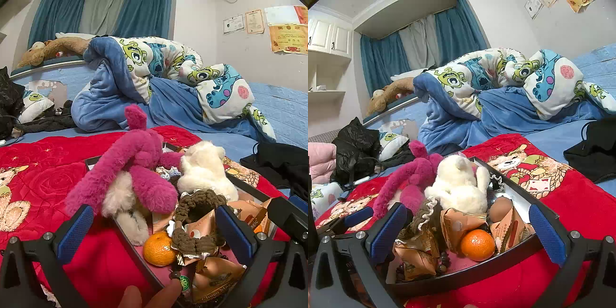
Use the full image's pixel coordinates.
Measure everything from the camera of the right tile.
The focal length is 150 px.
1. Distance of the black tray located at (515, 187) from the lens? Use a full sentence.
The black tray located at (515, 187) has a depth from the camera of 21.0 cm.
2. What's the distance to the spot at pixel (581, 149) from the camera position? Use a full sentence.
The depth of the spot at pixel (581, 149) is 28.5 cm.
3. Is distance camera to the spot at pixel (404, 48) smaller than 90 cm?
no
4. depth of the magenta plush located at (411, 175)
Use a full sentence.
The magenta plush located at (411, 175) lies at roughly 26.0 cm from the camera.
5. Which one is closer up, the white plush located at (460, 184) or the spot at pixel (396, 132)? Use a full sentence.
Of the white plush located at (460, 184) and the spot at pixel (396, 132), nearest the camera position is the white plush located at (460, 184).
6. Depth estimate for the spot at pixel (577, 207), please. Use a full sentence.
The camera is separated from the spot at pixel (577, 207) by 13.9 cm.
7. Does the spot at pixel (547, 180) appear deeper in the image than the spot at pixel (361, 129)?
no
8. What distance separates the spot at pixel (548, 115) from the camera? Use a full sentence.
Relative to the camera, the spot at pixel (548, 115) sits at a depth of 62.3 cm.
